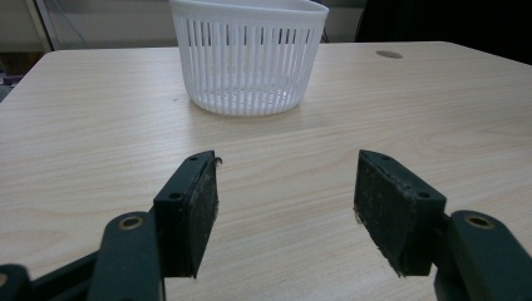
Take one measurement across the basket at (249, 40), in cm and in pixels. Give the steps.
Actual size ≈ 12.5 cm
Opposite edges: (181, 57), (314, 57)
Size in the image = 314 - 181 = 133 px
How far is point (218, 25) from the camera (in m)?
0.214
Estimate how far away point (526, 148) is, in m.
0.281
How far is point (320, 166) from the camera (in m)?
0.217
